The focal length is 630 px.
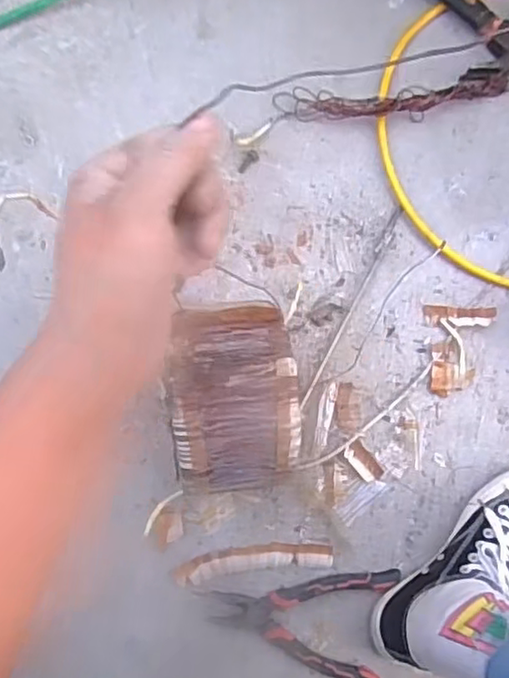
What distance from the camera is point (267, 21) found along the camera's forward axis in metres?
0.707

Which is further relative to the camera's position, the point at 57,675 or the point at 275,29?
the point at 275,29

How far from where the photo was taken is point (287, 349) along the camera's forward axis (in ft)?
1.629

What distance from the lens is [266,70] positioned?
27.61 inches

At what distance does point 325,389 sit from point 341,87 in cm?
31.5

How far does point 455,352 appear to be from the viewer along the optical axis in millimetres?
663

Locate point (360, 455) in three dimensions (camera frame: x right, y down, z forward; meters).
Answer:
(0.110, 0.121, 0.638)

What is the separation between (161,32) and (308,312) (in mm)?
319

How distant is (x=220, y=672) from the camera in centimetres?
58.7

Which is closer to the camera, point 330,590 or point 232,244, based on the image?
point 330,590

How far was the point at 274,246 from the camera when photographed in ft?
2.200

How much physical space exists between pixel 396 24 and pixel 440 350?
0.352m

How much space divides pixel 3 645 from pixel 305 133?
569mm

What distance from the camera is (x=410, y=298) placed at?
673mm

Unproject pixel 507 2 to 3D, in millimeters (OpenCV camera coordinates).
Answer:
(281, -367, 724)

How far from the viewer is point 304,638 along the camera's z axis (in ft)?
1.972

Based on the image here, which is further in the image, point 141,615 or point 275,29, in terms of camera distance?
point 275,29

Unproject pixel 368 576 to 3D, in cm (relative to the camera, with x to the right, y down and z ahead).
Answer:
(11.4, 23.8, 60.2)

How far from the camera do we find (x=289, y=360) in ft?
1.611

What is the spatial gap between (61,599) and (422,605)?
0.338 m

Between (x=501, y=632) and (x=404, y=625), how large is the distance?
0.107 metres
